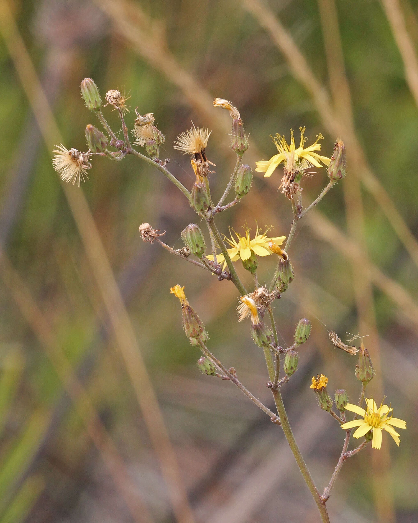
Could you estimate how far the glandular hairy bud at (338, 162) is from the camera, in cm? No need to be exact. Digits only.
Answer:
17
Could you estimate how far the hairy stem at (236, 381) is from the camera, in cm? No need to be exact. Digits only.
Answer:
16
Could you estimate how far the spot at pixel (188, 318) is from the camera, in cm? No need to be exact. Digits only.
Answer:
16
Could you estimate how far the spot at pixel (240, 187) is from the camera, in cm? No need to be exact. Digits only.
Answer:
16
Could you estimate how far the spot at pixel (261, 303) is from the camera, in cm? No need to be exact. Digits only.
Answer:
16
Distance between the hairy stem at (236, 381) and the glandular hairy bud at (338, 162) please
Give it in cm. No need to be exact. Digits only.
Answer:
6
